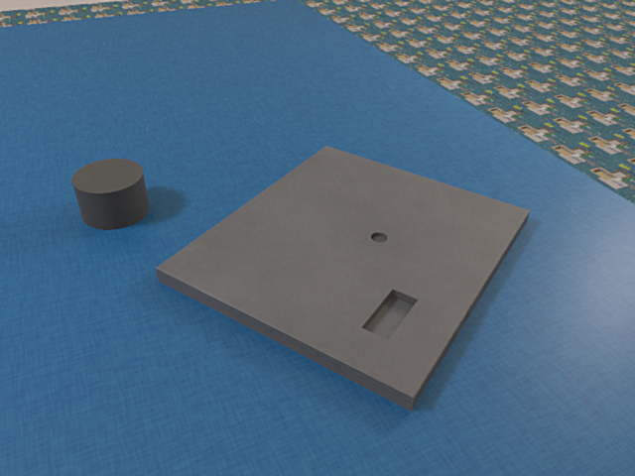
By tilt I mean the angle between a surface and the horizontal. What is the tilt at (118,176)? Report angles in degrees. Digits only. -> 0
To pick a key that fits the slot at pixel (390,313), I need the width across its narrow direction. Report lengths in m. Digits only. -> 0.017
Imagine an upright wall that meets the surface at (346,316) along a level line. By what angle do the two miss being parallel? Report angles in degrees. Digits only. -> 90
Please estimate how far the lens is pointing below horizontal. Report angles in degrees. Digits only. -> 37
